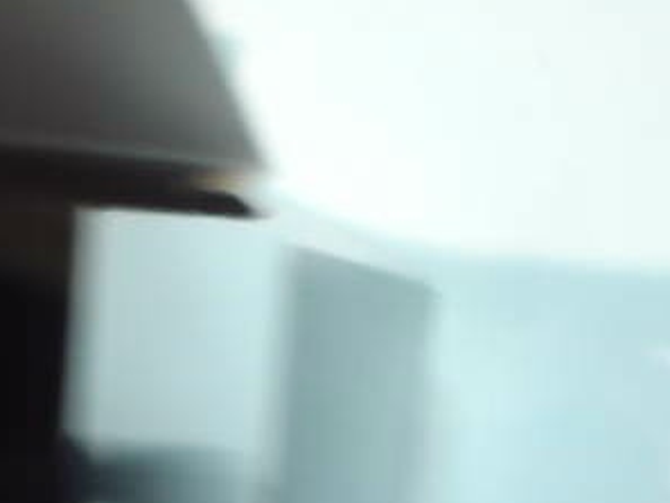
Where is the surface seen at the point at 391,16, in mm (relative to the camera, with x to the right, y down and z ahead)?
(21, -86, 377)

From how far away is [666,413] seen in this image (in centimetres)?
27.6

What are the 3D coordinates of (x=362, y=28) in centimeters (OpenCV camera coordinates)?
(1.0, -8.3, 38.2)

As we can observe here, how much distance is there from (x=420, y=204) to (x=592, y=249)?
58mm

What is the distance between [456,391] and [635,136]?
91mm

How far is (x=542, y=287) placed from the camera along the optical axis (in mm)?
305

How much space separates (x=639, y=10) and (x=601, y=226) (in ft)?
0.246

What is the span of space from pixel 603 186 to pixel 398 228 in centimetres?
6.4

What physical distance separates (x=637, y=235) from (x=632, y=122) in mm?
37

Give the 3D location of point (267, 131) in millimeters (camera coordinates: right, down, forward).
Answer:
(-25, -45, 383)

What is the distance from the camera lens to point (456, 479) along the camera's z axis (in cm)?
29.3

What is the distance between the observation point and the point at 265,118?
38.5 centimetres

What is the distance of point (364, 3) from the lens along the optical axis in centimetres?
38.6

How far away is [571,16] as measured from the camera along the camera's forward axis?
1.115ft

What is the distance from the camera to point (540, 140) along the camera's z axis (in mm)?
326

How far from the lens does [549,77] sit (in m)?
0.334

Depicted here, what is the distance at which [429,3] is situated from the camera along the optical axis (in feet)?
1.217

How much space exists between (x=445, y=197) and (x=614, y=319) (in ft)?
0.221
